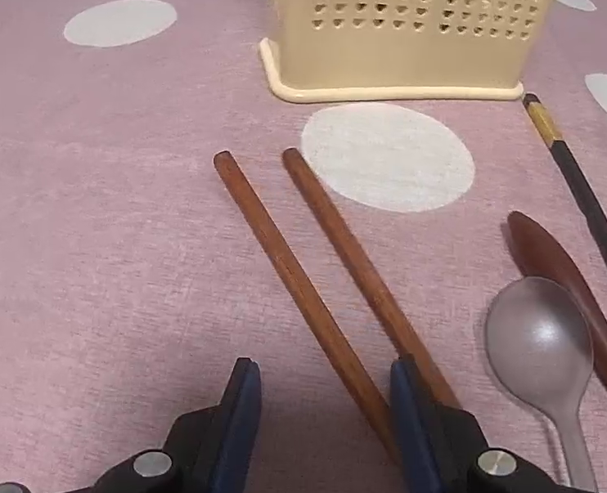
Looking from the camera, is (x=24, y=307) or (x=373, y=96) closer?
(x=24, y=307)

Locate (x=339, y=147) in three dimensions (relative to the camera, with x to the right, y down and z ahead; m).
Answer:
(0.014, -0.040, 0.198)

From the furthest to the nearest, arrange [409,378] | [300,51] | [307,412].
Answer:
[300,51]
[307,412]
[409,378]

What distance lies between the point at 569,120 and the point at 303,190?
0.157 m

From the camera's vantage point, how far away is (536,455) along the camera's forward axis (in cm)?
12.1

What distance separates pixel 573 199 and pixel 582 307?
7.0 cm

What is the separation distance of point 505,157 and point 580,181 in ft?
0.115

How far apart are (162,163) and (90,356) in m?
0.083

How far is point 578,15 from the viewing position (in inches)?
13.71

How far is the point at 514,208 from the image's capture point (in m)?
0.183

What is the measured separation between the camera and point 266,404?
0.128 metres

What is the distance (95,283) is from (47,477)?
0.063 meters

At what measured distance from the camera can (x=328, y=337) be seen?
14.1 centimetres

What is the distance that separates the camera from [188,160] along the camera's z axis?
0.188m

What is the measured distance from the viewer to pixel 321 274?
15.7cm

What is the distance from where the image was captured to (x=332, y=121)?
209mm

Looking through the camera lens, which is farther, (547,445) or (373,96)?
(373,96)

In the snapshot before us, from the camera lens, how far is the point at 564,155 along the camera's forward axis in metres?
0.203

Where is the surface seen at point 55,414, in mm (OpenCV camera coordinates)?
(-68, 46, 120)

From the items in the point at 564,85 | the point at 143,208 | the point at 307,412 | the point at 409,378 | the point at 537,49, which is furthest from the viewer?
the point at 537,49

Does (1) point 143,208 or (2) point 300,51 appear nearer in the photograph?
(1) point 143,208

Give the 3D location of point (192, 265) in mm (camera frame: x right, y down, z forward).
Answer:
(-35, 6, 156)

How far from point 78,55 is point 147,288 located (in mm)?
165
